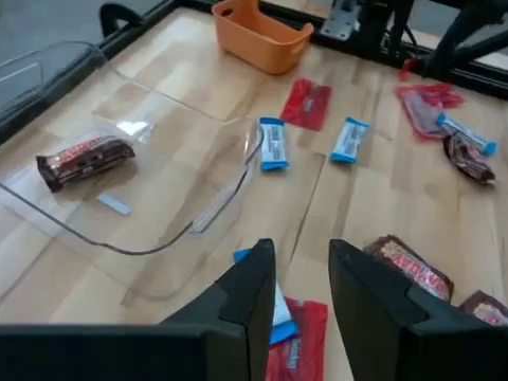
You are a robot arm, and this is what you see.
what is distance of the red wrapper at <295, 355> to the camera
[A] 1.025 metres
[B] 0.286 metres
[C] 1.939 metres
[D] 0.542 metres
B

Work out whether, in its camera frame, the gripper shifts up or down to point straight at the red wrapper at <295, 355>.
[A] down
[B] up
A

